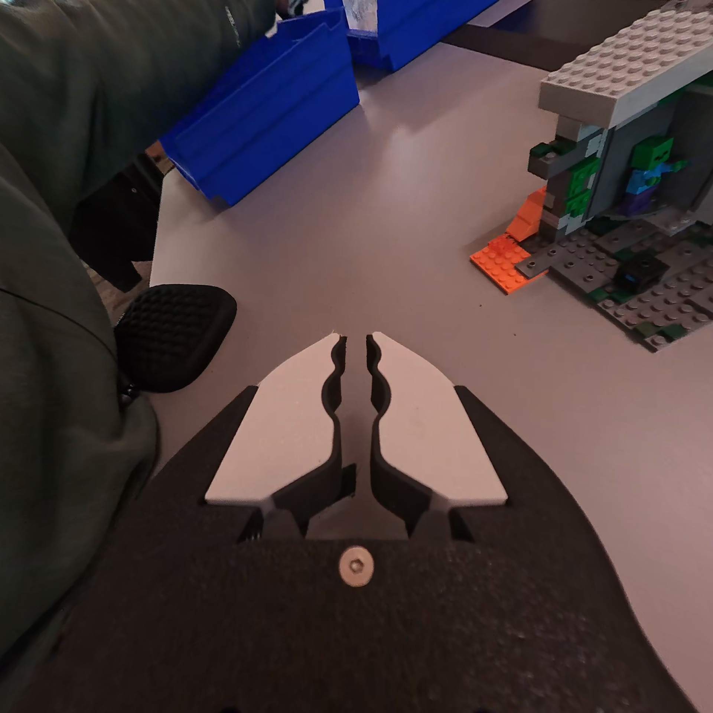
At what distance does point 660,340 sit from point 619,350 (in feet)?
0.058

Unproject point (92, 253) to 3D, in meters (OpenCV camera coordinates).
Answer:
(-0.931, -0.362, 1.055)

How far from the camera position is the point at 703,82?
15.2 cm

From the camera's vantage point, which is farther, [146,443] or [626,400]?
[146,443]

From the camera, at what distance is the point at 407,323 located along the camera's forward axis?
0.777 feet

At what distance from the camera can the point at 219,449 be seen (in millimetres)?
74

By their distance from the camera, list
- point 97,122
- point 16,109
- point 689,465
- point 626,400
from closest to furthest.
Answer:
point 689,465 < point 626,400 < point 16,109 < point 97,122

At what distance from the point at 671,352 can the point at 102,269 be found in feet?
4.822

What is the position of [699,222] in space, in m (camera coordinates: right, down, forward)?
(0.216, -0.084, 0.188)

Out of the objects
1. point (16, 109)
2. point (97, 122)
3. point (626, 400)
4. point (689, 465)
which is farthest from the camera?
point (97, 122)

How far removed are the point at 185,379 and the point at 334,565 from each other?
0.286 m

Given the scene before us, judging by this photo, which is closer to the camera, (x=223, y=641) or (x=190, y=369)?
(x=223, y=641)

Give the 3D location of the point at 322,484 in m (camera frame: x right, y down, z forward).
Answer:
(-0.008, 0.030, 0.070)

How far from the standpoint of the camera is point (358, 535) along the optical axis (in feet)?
0.573

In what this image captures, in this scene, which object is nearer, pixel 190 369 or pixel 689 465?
pixel 689 465

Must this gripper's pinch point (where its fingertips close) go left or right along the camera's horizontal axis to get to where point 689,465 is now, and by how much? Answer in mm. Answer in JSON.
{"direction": "right", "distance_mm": 155}

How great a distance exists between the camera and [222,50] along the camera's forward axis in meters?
0.406

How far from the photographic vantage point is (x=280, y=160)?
0.454m

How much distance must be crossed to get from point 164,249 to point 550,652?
57.7 cm

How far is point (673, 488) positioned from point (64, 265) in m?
0.453

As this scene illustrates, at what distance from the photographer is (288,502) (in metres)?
0.065

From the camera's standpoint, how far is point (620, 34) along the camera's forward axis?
0.156 m

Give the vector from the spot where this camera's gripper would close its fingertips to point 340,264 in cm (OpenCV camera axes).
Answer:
(-1.6, -8.4, 15.6)

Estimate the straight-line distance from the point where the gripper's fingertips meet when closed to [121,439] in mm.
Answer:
263

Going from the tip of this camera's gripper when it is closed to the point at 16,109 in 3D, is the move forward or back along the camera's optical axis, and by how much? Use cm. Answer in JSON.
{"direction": "forward", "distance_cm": 15.8}

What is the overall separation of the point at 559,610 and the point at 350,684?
1.26 inches

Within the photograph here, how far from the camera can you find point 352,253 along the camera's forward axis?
0.990ft
